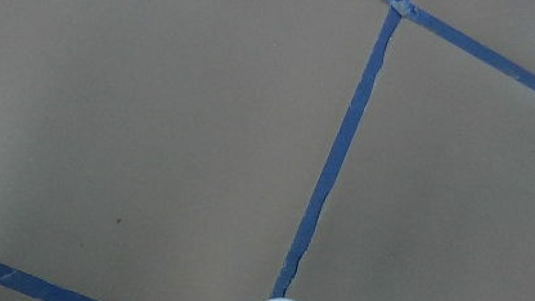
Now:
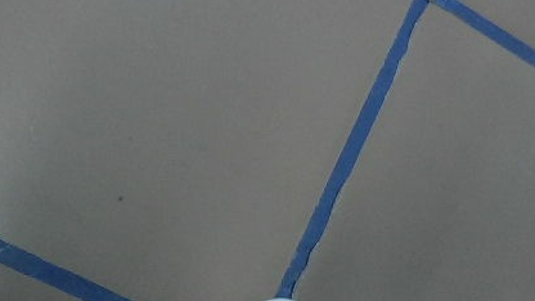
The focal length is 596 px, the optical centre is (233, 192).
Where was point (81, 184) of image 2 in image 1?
[80, 209]
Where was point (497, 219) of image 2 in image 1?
[472, 220]
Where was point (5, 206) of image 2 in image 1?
[10, 234]
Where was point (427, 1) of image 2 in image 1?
[400, 16]
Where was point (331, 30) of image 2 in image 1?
[309, 49]
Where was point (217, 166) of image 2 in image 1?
[208, 185]
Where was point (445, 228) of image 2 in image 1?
[424, 231]
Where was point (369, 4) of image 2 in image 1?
[345, 22]
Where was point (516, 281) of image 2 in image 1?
[491, 277]
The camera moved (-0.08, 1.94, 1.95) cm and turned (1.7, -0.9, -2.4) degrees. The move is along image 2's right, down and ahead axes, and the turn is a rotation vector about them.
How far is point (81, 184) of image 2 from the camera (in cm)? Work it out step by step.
Same point in image 1: (80, 209)
Lens distortion: small
Without the rotation = (80, 209) rotated by (-1.7, 0.9, 2.4) degrees = (89, 220)
Parallax in y = 220 - 184 = 36 px
Pixels from centre = 220 - 192 = 28 px
Depth = (focal length * move down - pixels from centre * move ahead) / parallax = (596 * 1.94 - 28 * 1.95) / 36 = (1156.24 - 54.6) / 36 = 1101.64 / 36 = 30.6 cm
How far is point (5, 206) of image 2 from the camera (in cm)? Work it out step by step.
Same point in image 1: (10, 234)
Lens distortion: small
Without the rotation = (10, 234) rotated by (-1.7, 0.9, 2.4) degrees = (18, 242)
Parallax in y = 242 - 206 = 36 px
Pixels from centre = 242 - 192 = 50 px
Depth = (focal length * move down - pixels from centre * move ahead) / parallax = (596 * 1.94 - 50 * 1.95) / 36 = (1156.24 - 97.5) / 36 = 1058.74 / 36 = 29.4 cm
